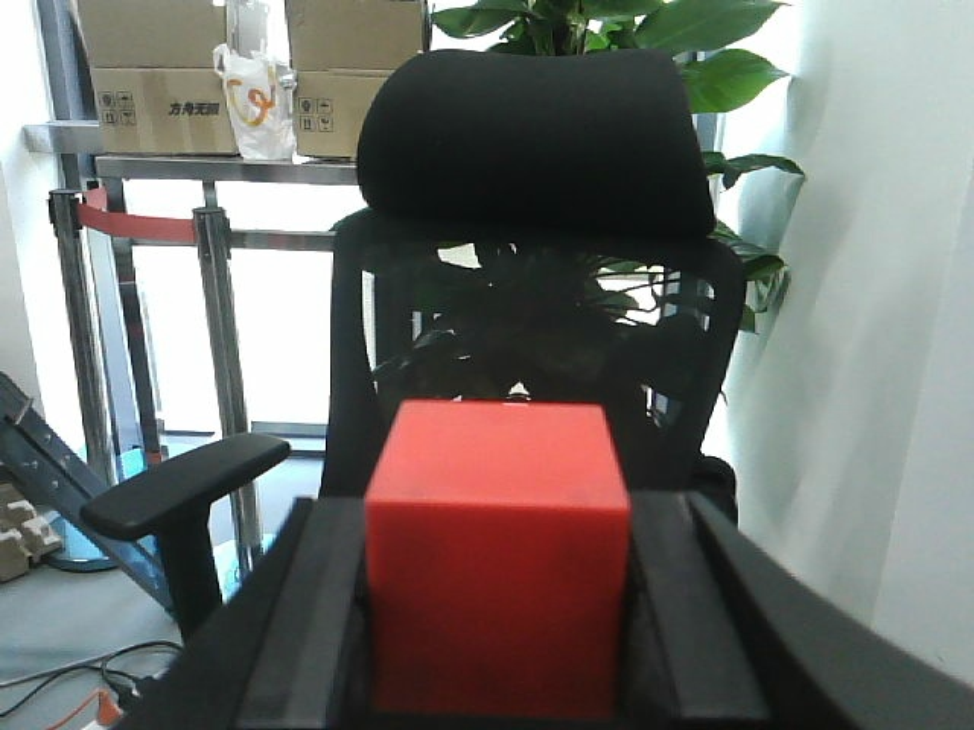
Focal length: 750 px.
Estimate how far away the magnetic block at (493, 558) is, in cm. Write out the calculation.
Actual span ≈ 3.0 cm
Endpoints: (367, 556), (624, 562)
Span in the image = √((624 − 367)² + (562 − 556)²) = 257 px
Distance from the camera = focal length × actual span / span in the image = 750 × 3.0 / 257 = 8.8 cm
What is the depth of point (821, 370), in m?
1.24
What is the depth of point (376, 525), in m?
0.09
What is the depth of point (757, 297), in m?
1.52
